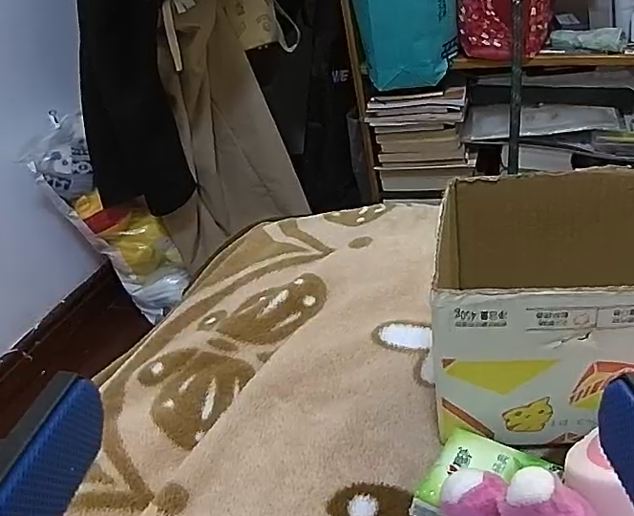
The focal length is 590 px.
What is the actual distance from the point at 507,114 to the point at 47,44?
0.957m

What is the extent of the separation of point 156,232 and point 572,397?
97.3 cm

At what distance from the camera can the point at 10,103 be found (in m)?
1.043

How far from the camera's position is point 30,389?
113.4 centimetres

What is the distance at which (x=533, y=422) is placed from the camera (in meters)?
0.302

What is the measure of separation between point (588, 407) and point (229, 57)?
933 mm

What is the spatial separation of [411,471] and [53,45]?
114.4 centimetres

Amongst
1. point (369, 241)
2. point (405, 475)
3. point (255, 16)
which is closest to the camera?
point (405, 475)

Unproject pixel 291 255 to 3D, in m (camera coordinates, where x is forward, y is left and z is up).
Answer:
(0.579, 0.025, 0.002)

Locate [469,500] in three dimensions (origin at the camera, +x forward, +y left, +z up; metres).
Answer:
(0.225, -0.061, -0.102)

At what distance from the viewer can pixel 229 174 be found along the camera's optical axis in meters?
1.158

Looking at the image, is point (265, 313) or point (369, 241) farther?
point (369, 241)

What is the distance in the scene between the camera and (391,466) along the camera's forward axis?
329mm

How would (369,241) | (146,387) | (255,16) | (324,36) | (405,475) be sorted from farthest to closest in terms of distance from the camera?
(324,36) > (255,16) > (369,241) > (146,387) > (405,475)

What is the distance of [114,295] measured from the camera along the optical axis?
1.334 m

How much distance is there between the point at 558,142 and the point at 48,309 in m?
1.120

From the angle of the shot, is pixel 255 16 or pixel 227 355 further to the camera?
pixel 255 16

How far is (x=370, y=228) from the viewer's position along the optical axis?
0.585 meters

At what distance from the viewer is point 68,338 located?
1.227 m

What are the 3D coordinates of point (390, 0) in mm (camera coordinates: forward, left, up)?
(939, -124, 440)

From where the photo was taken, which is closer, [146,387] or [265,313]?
[146,387]

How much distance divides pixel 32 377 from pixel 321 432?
1.007 m

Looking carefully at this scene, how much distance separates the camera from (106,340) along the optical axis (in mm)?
1288
